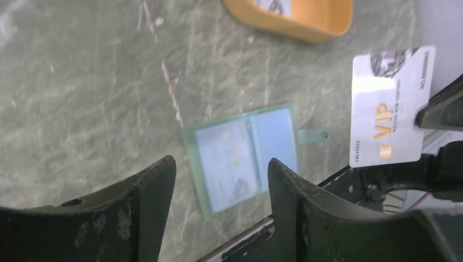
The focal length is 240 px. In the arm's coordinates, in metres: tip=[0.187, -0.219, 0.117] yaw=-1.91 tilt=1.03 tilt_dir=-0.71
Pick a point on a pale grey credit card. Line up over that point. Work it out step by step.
Pale grey credit card: at (391, 73)
Spot straight below the gripper: (169, 152)
Error right in the picture ~ 0.103 m
Error up in the picture ~ 0.059 m
Picture right, in the arm's axes = (cos(yaw), sin(yaw)) = (cos(-1.91), sin(-1.91)) = (-0.333, -0.943)
Picture up, in the arm's axes = (-sin(yaw), cos(yaw)) = (0.943, -0.333)
Move = error right * picture right + error up * picture up = 0.103 * (-0.333, -0.943) + 0.059 * (0.943, -0.333) = (0.021, -0.117) m
Goal = tip + move = (0.187, -0.219) + (0.021, -0.117) = (0.208, -0.336) m
Distance to move = sqrt(0.021**2 + (-0.117)**2) = 0.119 m
Lined up already (within 0.02 m)? 0.119 >= 0.02, so no
